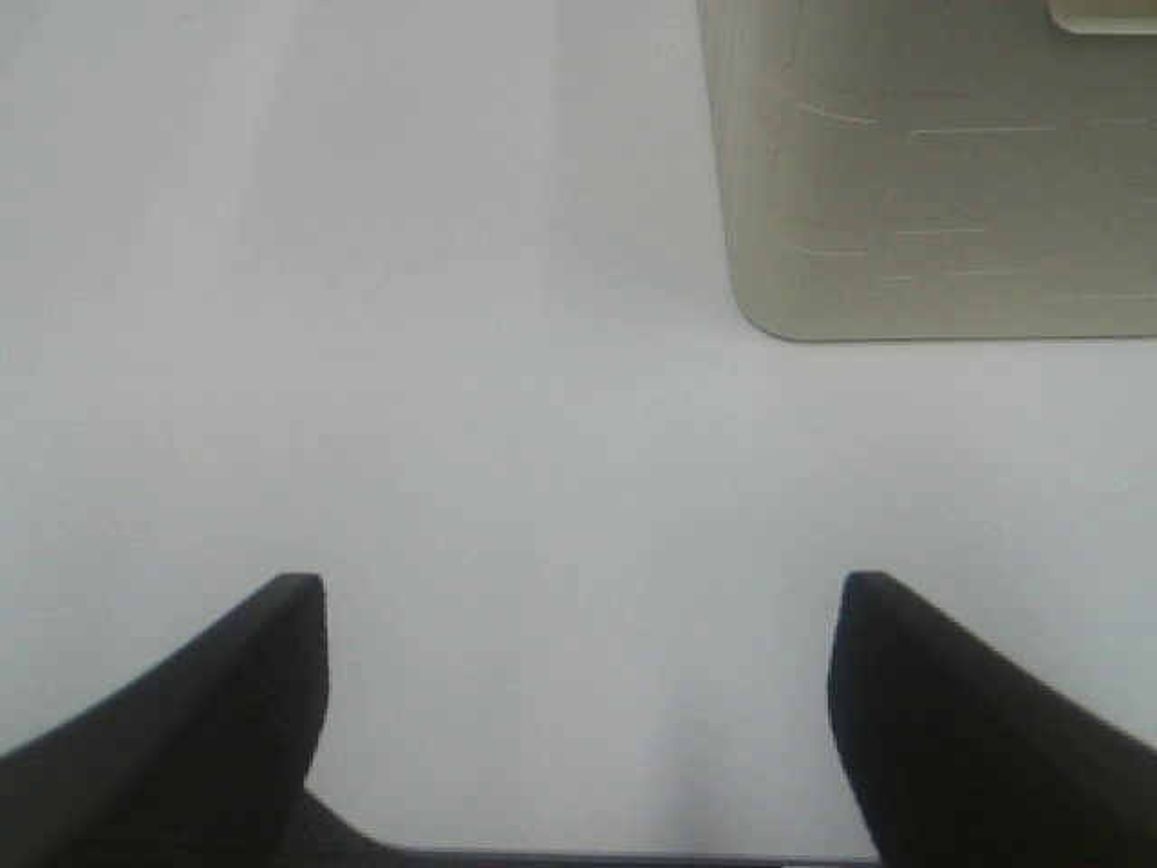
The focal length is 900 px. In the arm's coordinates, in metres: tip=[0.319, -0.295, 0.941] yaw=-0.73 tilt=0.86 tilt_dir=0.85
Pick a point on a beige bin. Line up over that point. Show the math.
Beige bin: at (921, 161)
Spot straight below the gripper: (563, 797)
Offset right in the image ≈ 0.120 m
Offset up in the image ≈ 0.191 m
Image right, in the arm's axes = (cos(yaw), sin(yaw)) = (cos(-0.73), sin(-0.73)) = (0.745, -0.667)
Image up, in the arm's axes = (-sin(yaw), cos(yaw)) = (0.667, 0.745)
Move = offset right · image right + offset up · image up = 0.120 · (0.745, -0.667) + 0.191 · (0.667, 0.745) = (0.217, 0.062) m
Goal = tip + move = (0.319, -0.295) + (0.217, 0.062) = (0.536, -0.233) m
Distance to move = √(0.217² + 0.062²) = 0.226 m
Already lined up (within 0.02 m)? 0.226 ≥ 0.02, so no
